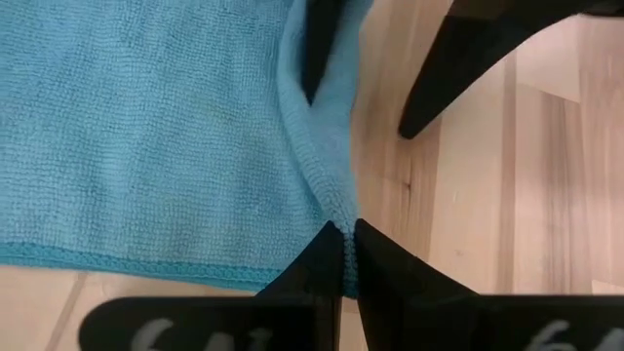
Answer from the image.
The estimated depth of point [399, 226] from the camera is 15.2 cm.
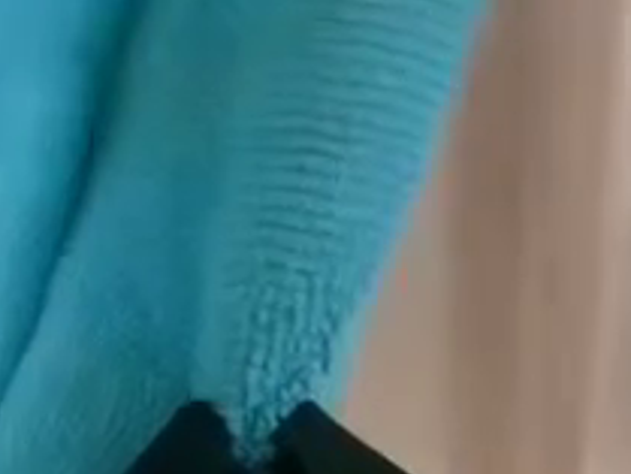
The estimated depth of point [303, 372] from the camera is 10.7 cm.
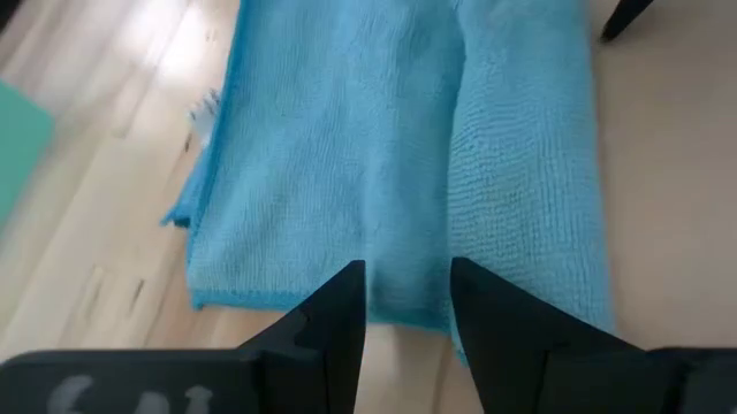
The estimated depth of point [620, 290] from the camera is 10.8 cm.
